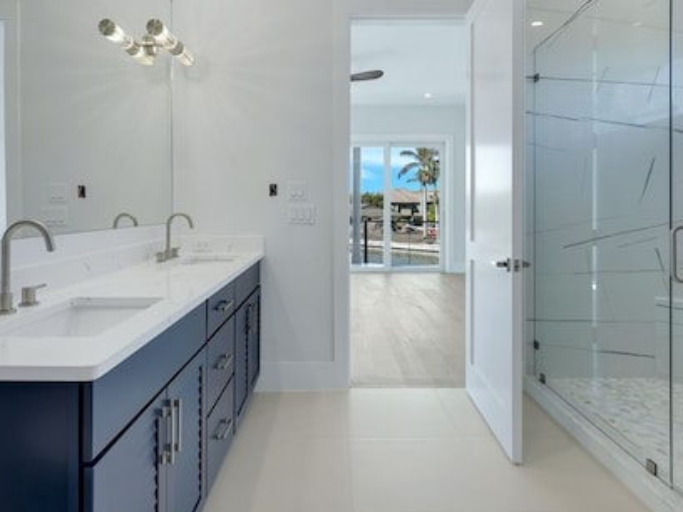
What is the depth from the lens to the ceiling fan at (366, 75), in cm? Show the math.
Opposite edges: (349, 78), (384, 73)
Real size parallel to the image plane ≈ 38.4 cm
Size in the image = sqrt((384 - 349)^2 + (78 - 73)^2) = 35 px
Focal length ≈ 450 px
Depth = focal length * real size / size in the image = 450 * 38.4 / 35 = 493.7 cm
